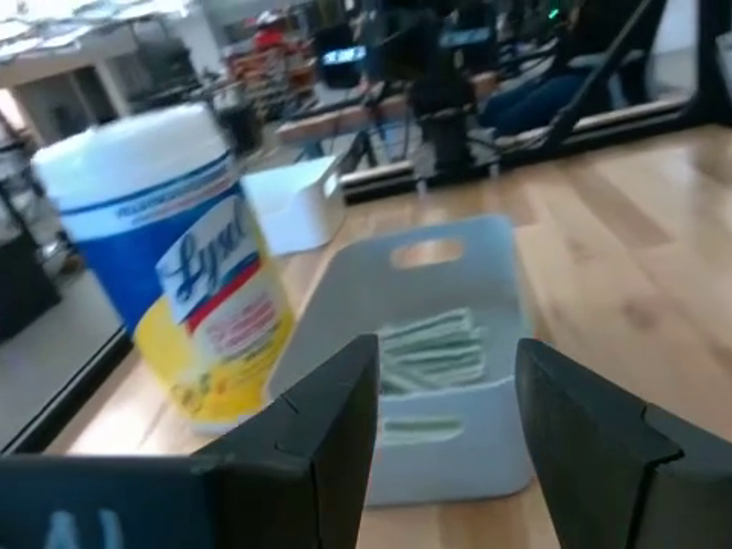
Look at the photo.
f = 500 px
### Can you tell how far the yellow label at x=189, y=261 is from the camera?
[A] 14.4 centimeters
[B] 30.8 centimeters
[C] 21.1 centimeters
B

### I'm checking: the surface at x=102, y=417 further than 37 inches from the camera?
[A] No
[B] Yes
A

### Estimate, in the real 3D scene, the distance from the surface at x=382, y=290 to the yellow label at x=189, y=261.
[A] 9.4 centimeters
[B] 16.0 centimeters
B

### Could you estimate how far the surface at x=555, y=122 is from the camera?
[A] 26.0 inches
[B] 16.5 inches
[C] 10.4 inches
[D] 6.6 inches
A

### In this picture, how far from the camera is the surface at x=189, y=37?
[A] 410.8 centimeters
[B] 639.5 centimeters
A

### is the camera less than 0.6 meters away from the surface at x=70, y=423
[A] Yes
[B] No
A

